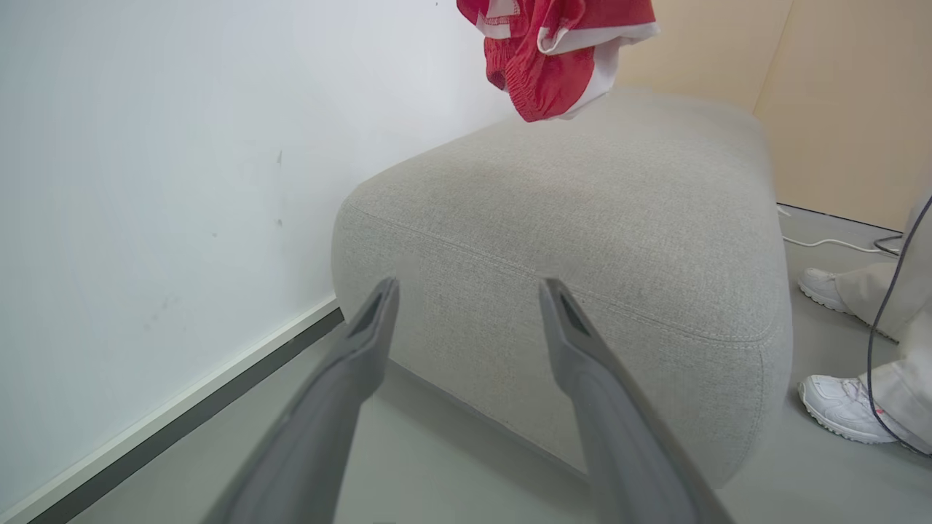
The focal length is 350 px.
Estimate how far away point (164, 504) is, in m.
0.438
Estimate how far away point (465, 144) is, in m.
0.588
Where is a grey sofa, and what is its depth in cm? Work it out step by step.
Pixel: (582, 219)
Edge pixels: (331, 247), (790, 302)
Size in the image = sqrt((790 - 331)^2 + (302 - 247)^2) = 462 px
Physical size: about 53.0 cm
Distance from the camera = focal length * physical size / size in the image = 350 * 53.0 / 462 = 40.2 cm
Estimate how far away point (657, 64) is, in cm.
119.2
